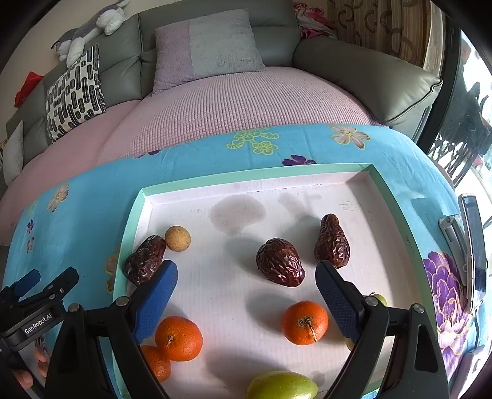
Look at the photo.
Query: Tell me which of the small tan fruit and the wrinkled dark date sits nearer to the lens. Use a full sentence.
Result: Measured from the camera, the closer of the small tan fruit and the wrinkled dark date is the wrinkled dark date.
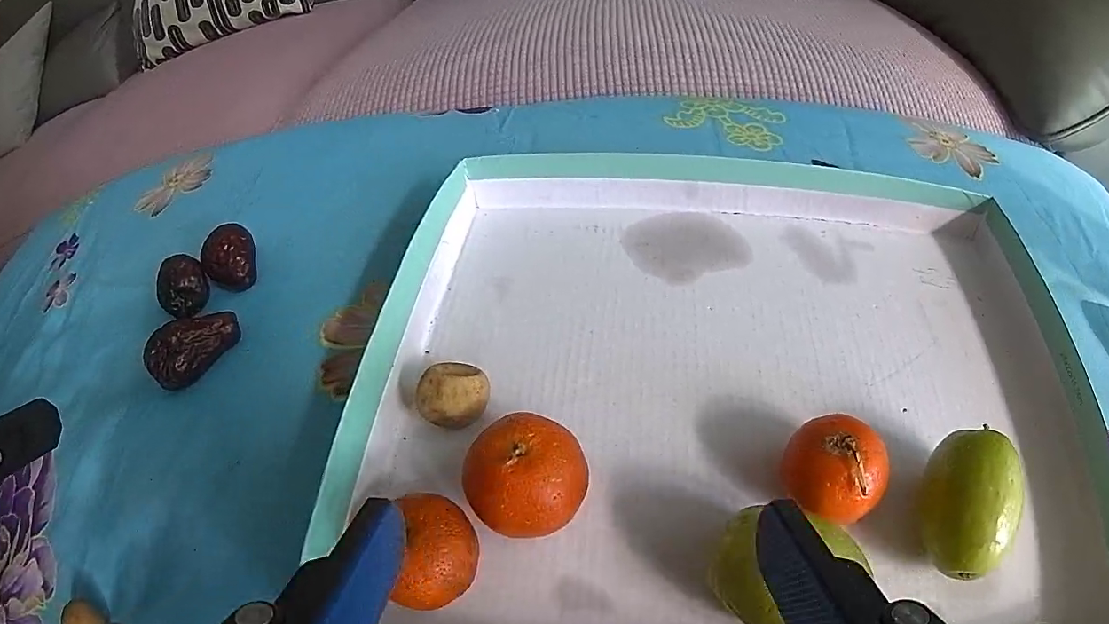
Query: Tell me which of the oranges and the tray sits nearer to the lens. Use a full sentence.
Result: Measured from the camera, the closer of the oranges and the tray is the oranges.
